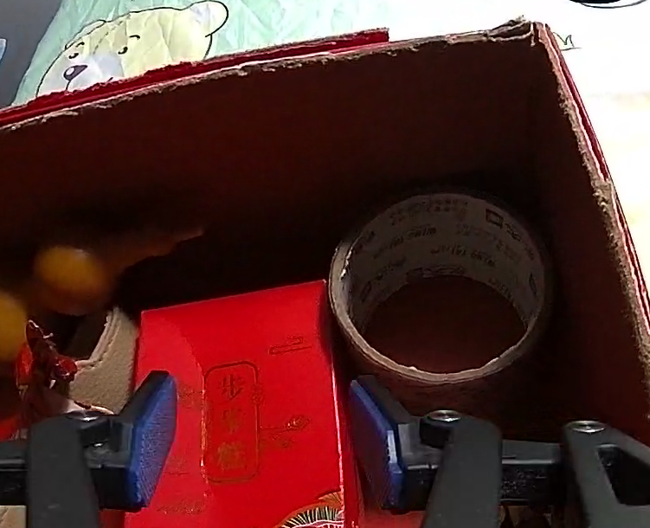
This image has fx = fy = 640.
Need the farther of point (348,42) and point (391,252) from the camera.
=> point (391,252)
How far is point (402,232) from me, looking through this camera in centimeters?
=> 25.5 cm
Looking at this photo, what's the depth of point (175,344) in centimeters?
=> 24.2 cm
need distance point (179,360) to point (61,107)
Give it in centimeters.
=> 10.3 cm
